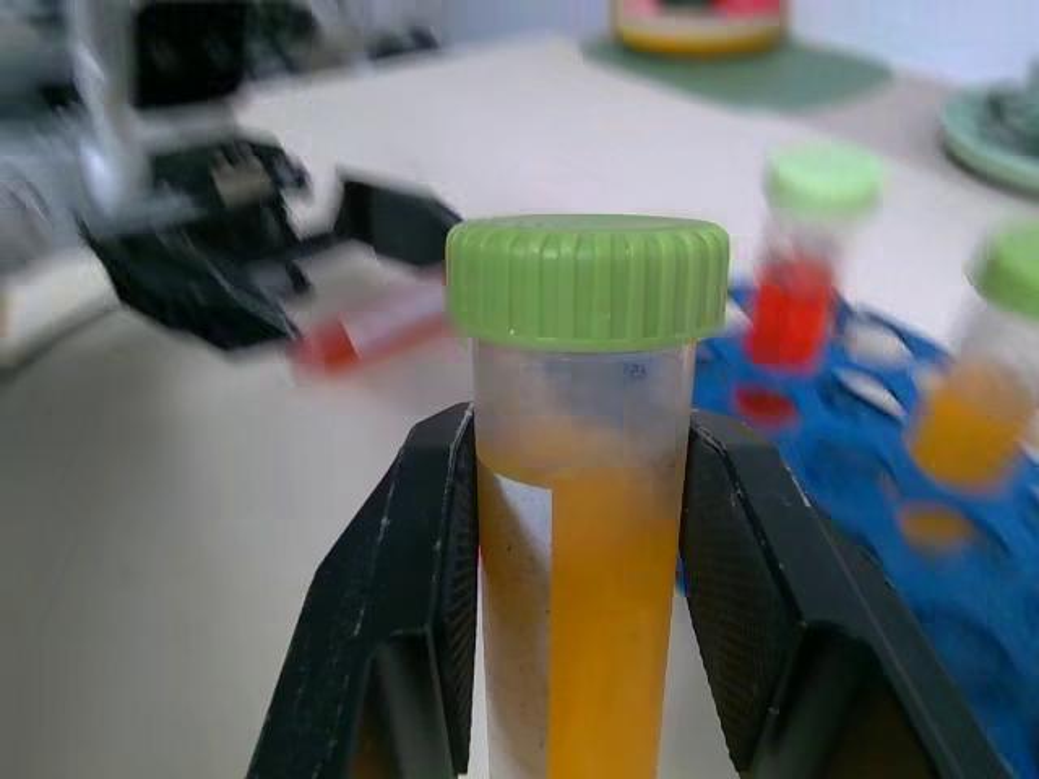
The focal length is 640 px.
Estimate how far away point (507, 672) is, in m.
0.090
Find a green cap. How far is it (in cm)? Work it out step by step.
Location: (536, 283)
Opposite edges: (448, 284), (726, 284)
Size in the image = 726 - 448 = 278 px
True size: about 3.2 cm
Depth = focal length * true size / size in the image = 640 * 3.2 / 278 = 7.4 cm
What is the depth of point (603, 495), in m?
0.076
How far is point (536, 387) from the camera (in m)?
0.072
